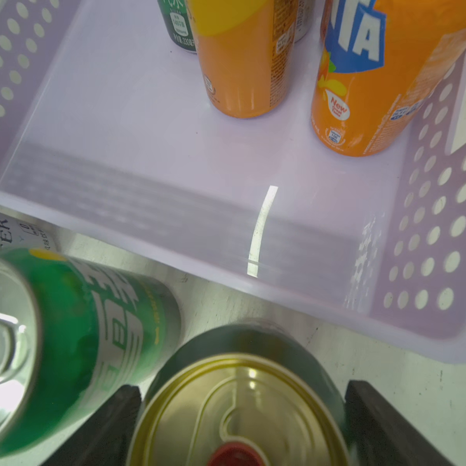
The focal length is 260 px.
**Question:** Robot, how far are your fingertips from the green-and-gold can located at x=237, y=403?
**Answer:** 33 mm.

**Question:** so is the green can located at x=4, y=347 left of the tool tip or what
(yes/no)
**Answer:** Yes.

